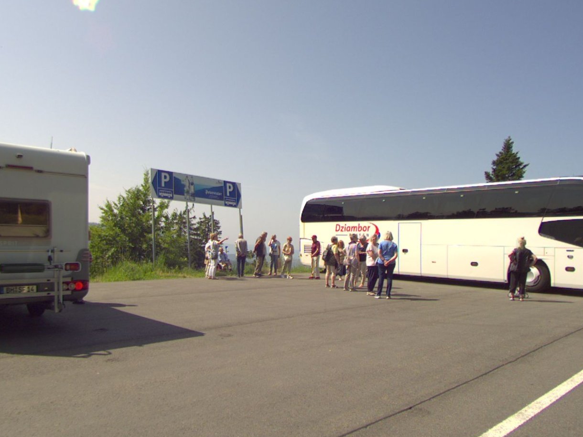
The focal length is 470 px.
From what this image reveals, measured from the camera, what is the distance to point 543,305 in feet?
38.0

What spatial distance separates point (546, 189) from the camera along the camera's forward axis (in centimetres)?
1509

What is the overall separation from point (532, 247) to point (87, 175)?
11178mm

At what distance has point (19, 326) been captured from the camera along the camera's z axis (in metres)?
7.46

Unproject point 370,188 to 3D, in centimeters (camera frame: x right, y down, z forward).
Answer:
(314, -114, 1982)

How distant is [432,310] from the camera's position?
10414mm

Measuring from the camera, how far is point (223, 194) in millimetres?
22505

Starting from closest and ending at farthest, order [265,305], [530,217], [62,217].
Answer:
[62,217], [265,305], [530,217]

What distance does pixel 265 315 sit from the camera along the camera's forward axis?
30.0 feet

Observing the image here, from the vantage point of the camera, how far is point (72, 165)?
7461 mm

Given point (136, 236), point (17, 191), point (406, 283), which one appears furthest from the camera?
point (136, 236)

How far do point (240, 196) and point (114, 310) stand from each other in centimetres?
1419

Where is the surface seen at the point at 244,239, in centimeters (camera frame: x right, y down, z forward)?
(-187, 79, 1844)

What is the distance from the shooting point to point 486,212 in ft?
53.2

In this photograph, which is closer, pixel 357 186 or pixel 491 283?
pixel 491 283

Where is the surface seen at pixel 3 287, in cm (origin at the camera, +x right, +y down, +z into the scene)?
(-427, 98, 657)

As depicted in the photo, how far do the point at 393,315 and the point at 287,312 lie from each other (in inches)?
82.0

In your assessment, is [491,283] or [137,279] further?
[491,283]

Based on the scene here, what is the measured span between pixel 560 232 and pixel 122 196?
1662 cm

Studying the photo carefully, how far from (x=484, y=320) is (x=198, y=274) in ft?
38.6

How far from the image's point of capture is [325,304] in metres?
10.9

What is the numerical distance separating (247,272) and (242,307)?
10.4m
